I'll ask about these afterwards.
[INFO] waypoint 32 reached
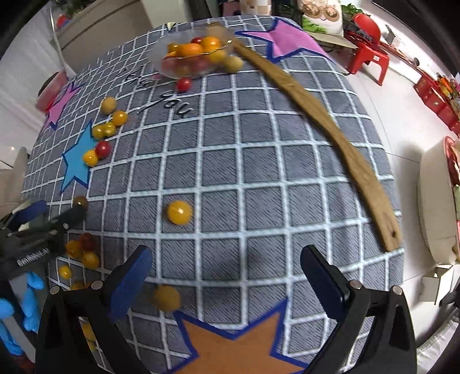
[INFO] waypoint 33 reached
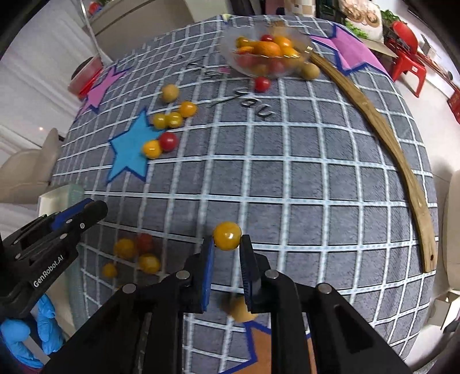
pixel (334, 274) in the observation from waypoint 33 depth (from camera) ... 5.1 in
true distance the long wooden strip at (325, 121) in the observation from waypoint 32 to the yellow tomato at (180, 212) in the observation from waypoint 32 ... 7.0 in
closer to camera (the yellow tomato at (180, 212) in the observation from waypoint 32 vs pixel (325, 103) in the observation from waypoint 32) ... the yellow tomato at (180, 212) in the observation from waypoint 32
